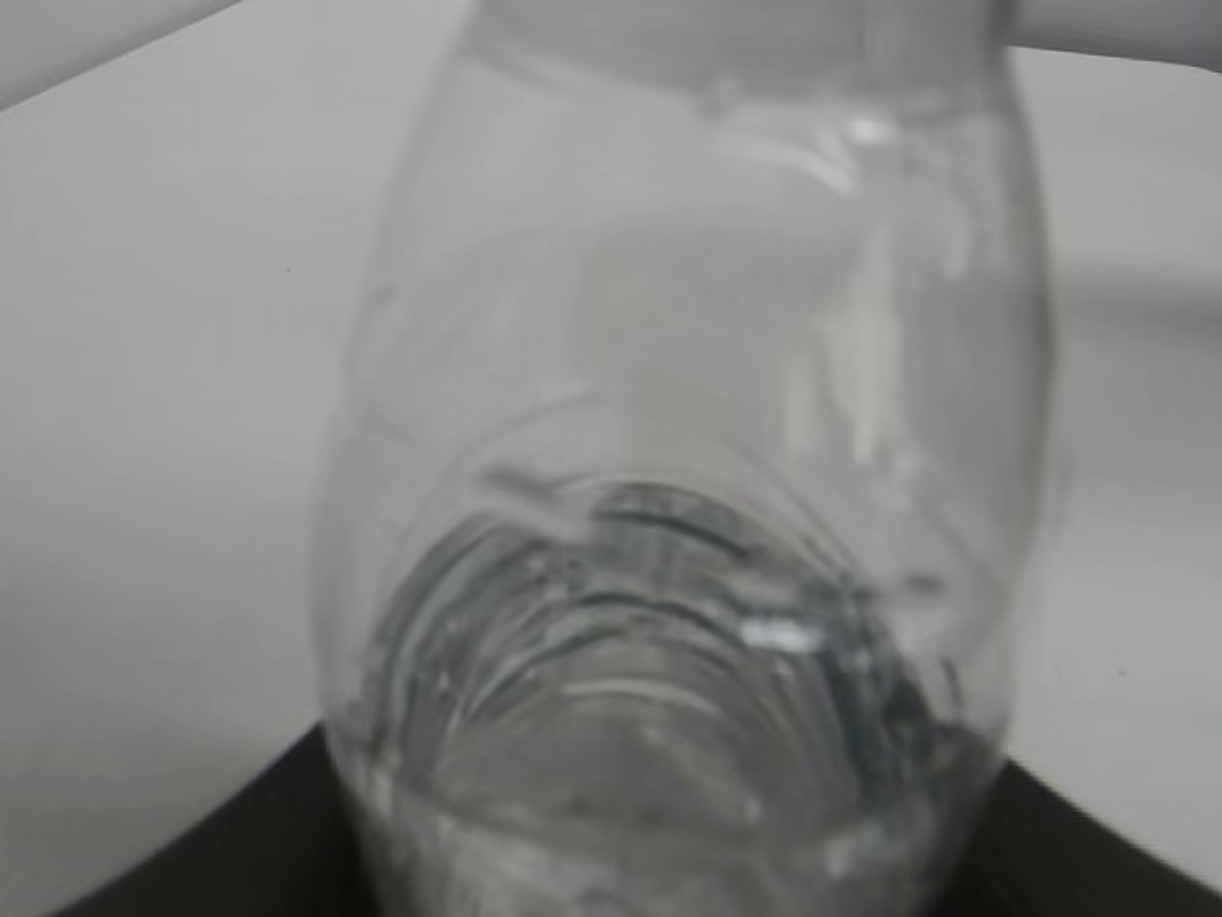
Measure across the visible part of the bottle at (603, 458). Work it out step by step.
Actual size ≈ 20.6 cm
Endpoints: (335, 458), (1043, 458)
Size in pixels = 1043 − 335 = 708 px
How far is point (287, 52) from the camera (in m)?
0.512
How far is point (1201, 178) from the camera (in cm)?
43.2
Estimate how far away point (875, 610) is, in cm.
23.2
